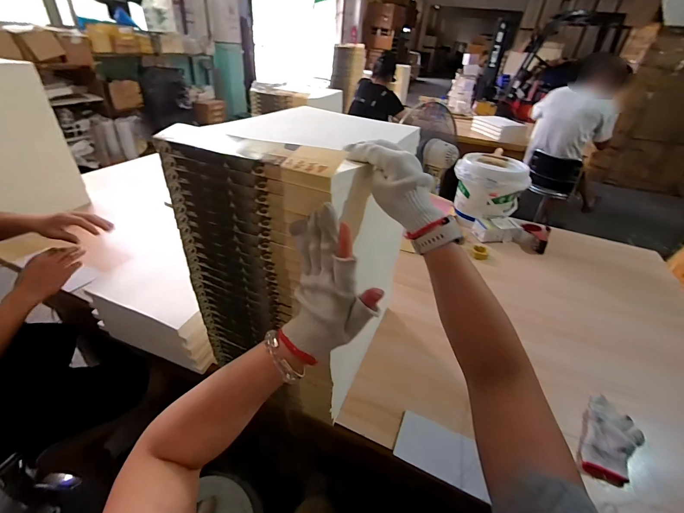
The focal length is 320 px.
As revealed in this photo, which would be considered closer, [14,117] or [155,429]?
[155,429]

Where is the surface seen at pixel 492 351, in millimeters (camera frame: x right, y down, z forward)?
(169, 106, 354)

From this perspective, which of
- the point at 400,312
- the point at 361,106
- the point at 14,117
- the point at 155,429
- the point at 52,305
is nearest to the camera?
the point at 155,429

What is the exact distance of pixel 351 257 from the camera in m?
0.324

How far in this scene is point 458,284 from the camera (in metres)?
0.380

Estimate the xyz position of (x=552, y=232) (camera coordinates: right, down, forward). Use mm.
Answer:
(805, -90, 1209)

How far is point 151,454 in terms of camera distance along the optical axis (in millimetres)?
310

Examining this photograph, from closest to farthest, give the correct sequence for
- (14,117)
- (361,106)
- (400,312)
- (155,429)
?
(155,429)
(400,312)
(14,117)
(361,106)

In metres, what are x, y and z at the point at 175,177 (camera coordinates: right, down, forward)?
(-0.226, -0.107, 0.429)

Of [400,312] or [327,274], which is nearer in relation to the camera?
[327,274]

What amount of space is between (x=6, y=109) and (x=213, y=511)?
4.129 feet

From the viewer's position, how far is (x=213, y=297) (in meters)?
0.523

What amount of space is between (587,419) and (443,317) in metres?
0.517

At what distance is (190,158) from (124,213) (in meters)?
1.720

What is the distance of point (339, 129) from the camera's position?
0.523 m

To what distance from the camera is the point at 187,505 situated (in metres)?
0.289

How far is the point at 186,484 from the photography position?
30.2 centimetres

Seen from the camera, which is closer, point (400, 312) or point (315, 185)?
point (315, 185)

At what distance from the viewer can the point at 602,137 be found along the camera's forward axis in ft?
6.962

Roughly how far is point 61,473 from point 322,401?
1085 millimetres

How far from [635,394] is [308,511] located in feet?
2.652

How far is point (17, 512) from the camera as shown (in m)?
0.964

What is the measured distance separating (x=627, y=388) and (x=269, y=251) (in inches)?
34.78
